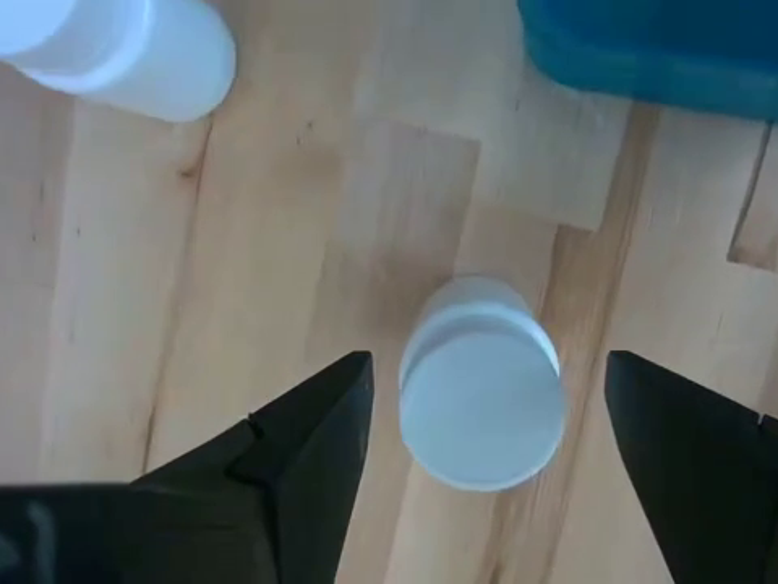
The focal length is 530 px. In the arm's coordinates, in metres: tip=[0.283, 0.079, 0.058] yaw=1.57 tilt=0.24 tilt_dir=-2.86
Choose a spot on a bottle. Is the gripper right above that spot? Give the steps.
Bottle: at (132, 54)
Where the gripper would land: (501, 380)
Error right in the image ≈ -0.085 m
Error up in the image ≈ 0.070 m
Image right, in the arm's axes = (cos(yaw), sin(yaw)) = (cos(1.57), sin(1.57)) = (0.001, 1.000)
Image up, in the arm's axes = (-sin(yaw), cos(yaw)) = (-1.000, 0.001)
Move = error right * image right + error up * image up = -0.085 * (0.001, 1.000) + 0.070 * (-1.000, 0.001) = (-0.070, -0.085) m
New position = tip + move = (0.283, 0.079) + (-0.070, -0.085) = (0.213, -0.006) m
Distance to move = sqrt((-0.070)^2 + (-0.085)^2) = 0.110 m
Lined up (within 0.02 m)? 0.110 >= 0.02, so no
